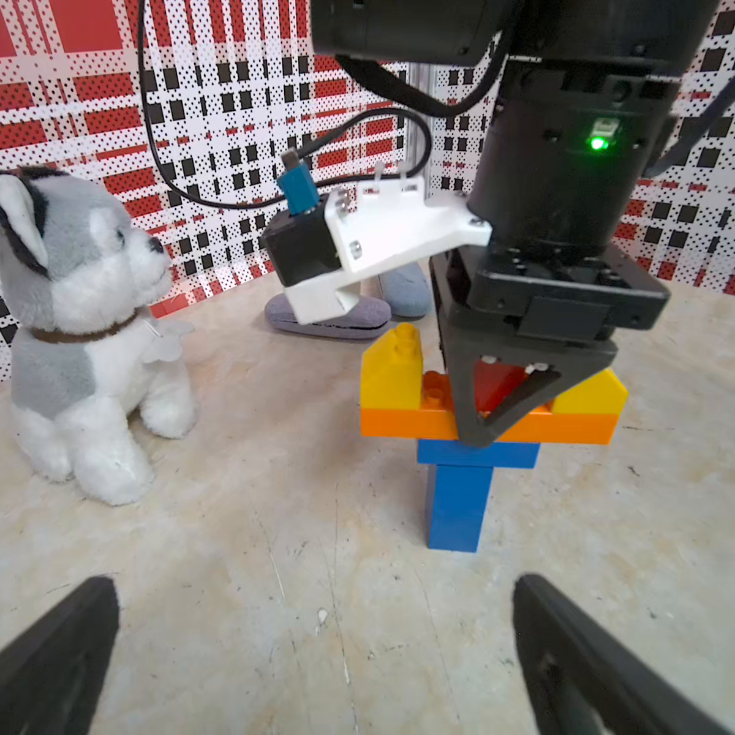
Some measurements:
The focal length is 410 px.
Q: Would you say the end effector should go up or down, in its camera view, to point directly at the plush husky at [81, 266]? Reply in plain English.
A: Head up to aim at the plush husky at [81, 266].
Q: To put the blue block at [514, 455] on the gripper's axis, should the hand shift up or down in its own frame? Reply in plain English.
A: For pointing at the blue block at [514, 455], the required vertical shift in gripper coordinates is down.
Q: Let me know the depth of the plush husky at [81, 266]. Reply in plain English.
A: 10.9 inches.
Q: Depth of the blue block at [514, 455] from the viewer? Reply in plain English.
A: The blue block at [514, 455] sits about 8.9 inches away.
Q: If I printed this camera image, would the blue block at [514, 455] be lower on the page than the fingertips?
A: No.
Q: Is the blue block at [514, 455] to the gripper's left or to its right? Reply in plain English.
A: For the blue block at [514, 455], it's right.
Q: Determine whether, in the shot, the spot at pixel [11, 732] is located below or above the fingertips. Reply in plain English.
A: In the shot, the spot at pixel [11, 732] is below the fingertips.
